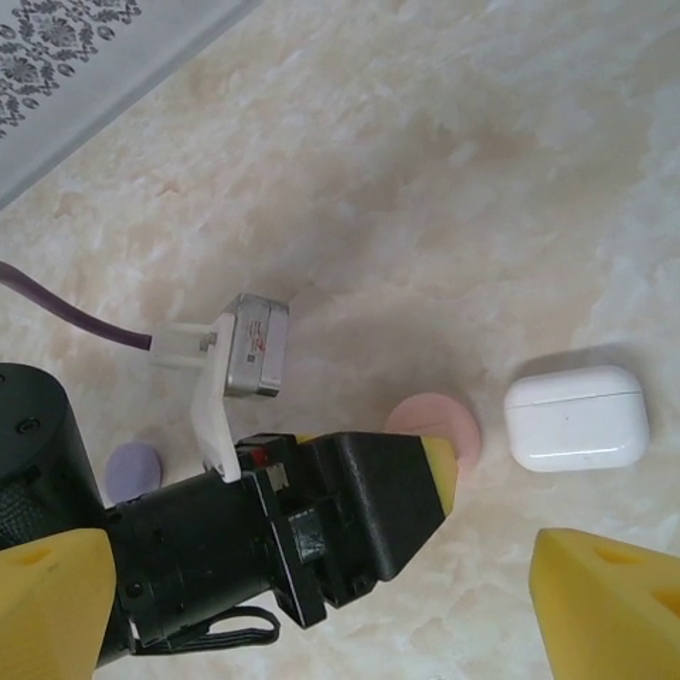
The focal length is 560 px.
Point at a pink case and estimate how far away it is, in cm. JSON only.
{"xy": [448, 425], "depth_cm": 27.8}
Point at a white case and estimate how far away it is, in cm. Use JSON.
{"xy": [577, 418], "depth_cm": 24.3}
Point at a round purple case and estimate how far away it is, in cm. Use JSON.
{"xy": [131, 468], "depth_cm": 40.3}
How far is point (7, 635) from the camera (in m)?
0.065
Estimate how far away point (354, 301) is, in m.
0.344
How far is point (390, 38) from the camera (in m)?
0.365
